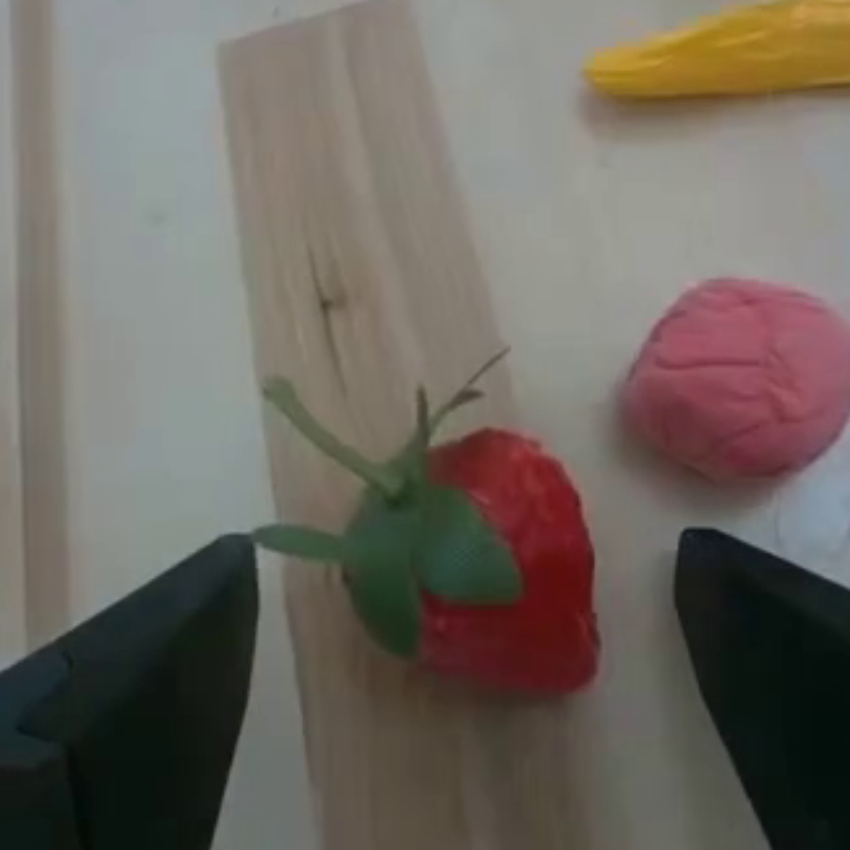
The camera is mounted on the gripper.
Taking horizontal pixel position as a number rising toward the right, does the strawberry near 465,551 score higher than the pink ball?
Options: no | yes
no
If you stood behind the lens, would the strawberry near 465,551 be on your right compared to the pink ball?
Options: yes | no
no
